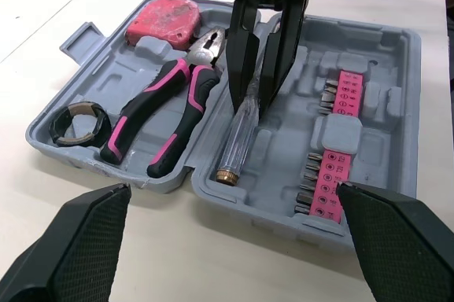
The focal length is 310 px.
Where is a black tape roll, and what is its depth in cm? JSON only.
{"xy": [79, 122], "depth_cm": 23.1}
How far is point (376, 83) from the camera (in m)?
0.221
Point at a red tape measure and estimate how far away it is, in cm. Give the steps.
Location: (162, 20)
Opposite edges: (134, 18), (199, 25)
Span in pixels = √((199 - 134)² + (25 - 18)²) = 65 px
Physical span ≈ 6.2 cm
Distance from the camera = focal length · physical span / span in pixels = 310 · 6.2 / 65 = 29.6 cm
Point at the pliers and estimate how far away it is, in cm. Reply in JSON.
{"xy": [185, 131], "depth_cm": 20.4}
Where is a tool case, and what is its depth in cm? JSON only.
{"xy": [389, 127], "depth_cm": 20.0}
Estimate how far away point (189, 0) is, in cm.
29.3
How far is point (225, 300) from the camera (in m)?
0.160
